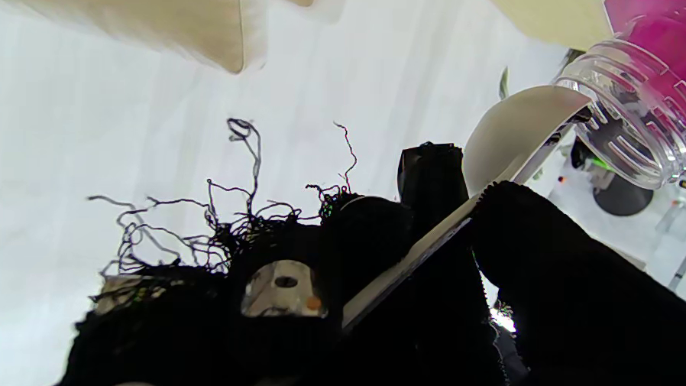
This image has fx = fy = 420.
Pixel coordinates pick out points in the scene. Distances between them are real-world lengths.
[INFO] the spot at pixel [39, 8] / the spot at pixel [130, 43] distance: 2.7 inches
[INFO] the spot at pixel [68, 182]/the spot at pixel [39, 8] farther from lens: the spot at pixel [68, 182]
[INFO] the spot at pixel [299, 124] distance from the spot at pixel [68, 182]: 10.3 inches
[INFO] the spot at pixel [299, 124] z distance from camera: 21.6 inches
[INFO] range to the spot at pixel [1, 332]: 16.1 inches
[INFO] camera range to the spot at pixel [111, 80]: 15.5 inches
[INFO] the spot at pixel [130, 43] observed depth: 15.3 inches
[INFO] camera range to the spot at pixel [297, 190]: 23.2 inches
